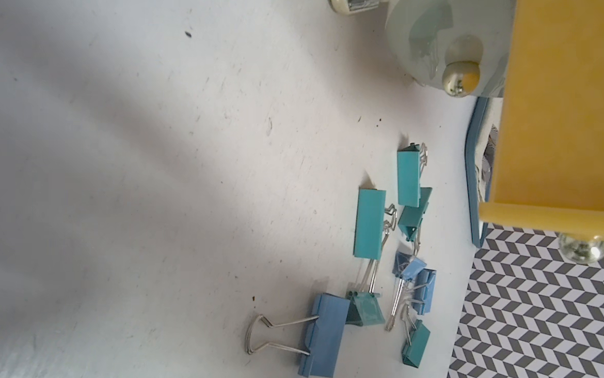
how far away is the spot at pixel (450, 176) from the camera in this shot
20.7 in

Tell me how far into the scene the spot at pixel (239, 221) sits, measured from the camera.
6.7 in

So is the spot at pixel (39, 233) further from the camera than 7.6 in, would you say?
No

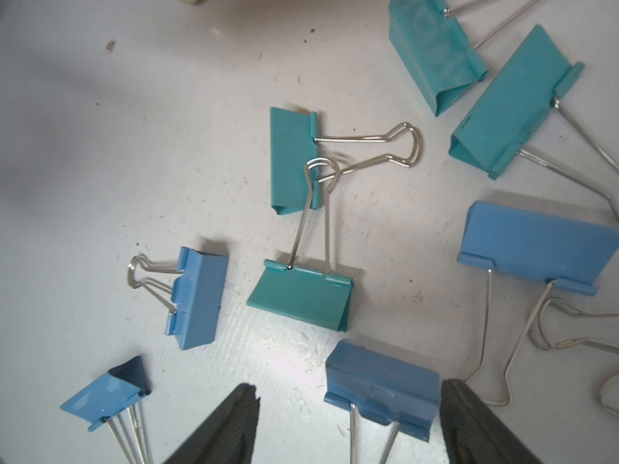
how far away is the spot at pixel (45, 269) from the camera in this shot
8.6 in

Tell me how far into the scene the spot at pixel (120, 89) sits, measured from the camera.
8.1 in

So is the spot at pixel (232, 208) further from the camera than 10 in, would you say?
No

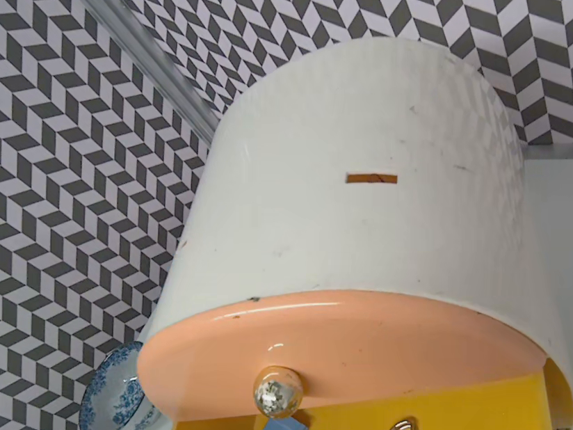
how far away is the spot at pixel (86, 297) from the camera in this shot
26.3 in

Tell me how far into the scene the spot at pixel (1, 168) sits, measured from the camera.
23.3 in

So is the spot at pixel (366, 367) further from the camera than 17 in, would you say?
No

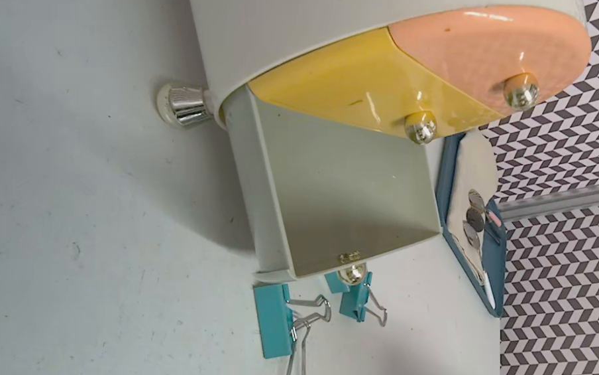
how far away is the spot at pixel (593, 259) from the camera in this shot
31.2 in

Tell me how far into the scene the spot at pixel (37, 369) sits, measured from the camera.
10.0 in

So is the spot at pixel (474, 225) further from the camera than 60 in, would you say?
No

